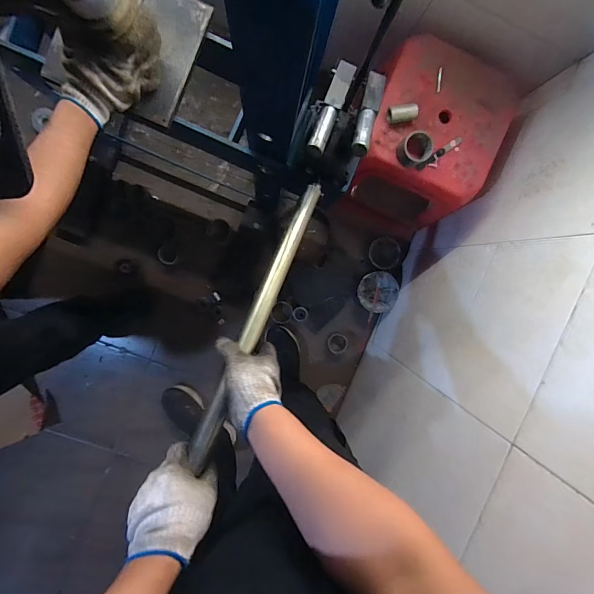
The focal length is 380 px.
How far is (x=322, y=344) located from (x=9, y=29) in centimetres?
100.8

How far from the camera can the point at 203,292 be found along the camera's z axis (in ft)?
3.842

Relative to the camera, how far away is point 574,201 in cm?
59.8

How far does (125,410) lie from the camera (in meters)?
1.210

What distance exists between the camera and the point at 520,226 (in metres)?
0.705

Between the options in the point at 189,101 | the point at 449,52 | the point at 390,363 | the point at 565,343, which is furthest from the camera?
the point at 189,101

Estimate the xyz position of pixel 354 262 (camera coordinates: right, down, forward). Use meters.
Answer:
(0.180, -0.109, 1.178)

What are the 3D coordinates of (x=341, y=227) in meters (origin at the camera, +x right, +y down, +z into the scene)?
(0.138, -0.214, 1.160)

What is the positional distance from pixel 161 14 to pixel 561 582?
2.922ft

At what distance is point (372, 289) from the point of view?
1.159 m

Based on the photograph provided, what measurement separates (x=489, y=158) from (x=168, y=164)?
85.9 centimetres

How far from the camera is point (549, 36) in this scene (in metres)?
0.702

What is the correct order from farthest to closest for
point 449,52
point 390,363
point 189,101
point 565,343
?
point 189,101
point 390,363
point 449,52
point 565,343

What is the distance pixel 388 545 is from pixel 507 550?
24.3 centimetres

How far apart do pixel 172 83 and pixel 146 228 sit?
0.642 meters

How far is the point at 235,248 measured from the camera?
3.641ft

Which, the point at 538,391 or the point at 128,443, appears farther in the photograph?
the point at 128,443

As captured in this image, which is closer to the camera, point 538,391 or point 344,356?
point 538,391

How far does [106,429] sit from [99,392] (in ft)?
0.402

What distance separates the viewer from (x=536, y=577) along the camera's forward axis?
423 millimetres

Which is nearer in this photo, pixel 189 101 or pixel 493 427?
pixel 493 427

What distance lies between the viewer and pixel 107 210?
3.716ft

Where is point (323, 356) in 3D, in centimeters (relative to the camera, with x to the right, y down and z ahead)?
(8.6, 19.3, 122.0)
